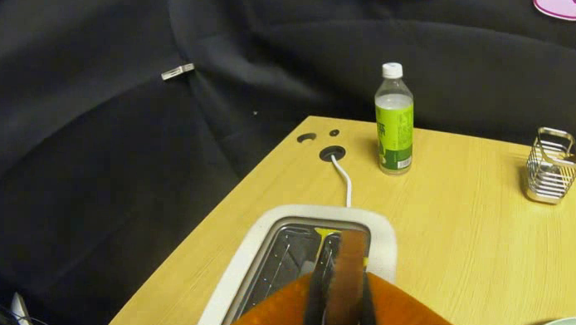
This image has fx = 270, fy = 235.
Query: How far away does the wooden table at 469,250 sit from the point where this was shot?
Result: 0.282 m
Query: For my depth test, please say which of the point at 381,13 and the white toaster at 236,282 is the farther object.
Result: The point at 381,13
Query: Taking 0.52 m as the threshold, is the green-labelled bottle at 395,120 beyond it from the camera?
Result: No
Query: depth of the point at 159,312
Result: 0.320 m
